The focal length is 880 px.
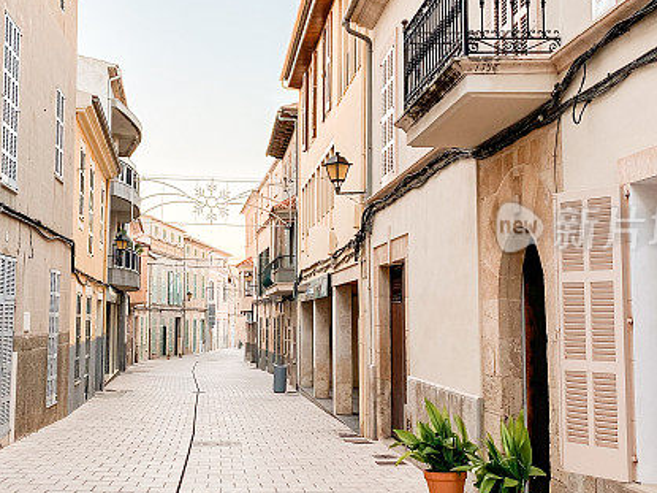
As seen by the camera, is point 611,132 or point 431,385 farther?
point 431,385

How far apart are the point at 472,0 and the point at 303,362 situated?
759 inches

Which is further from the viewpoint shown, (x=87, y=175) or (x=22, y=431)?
(x=87, y=175)

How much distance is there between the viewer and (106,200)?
28.1 metres

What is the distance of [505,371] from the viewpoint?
8572mm

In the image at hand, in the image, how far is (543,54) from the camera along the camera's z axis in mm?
7350

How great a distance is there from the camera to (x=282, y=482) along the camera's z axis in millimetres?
10252

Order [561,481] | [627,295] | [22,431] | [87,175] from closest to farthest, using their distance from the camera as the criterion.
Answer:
[627,295] < [561,481] < [22,431] < [87,175]

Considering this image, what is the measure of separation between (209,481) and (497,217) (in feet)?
14.7

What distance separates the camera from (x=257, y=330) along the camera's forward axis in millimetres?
49546

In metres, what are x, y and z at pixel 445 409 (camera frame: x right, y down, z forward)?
(1.32, 1.86, 10.41)

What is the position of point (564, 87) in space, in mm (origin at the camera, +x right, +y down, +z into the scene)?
(1810, -1234, 7126)

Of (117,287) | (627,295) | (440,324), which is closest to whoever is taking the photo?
(627,295)

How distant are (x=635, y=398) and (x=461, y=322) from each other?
13.0ft

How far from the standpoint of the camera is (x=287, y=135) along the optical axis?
33.8 meters

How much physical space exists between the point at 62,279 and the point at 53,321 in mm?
1440

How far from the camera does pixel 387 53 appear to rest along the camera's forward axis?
13802 mm

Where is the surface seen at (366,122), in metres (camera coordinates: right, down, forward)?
(0.64, -2.15, 15.51)

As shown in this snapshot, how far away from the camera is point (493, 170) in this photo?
8.84 meters

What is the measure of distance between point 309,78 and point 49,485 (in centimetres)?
1688

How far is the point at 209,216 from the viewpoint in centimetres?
2128

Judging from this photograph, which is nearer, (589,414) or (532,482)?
(589,414)

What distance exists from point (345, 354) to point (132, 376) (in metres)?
16.1
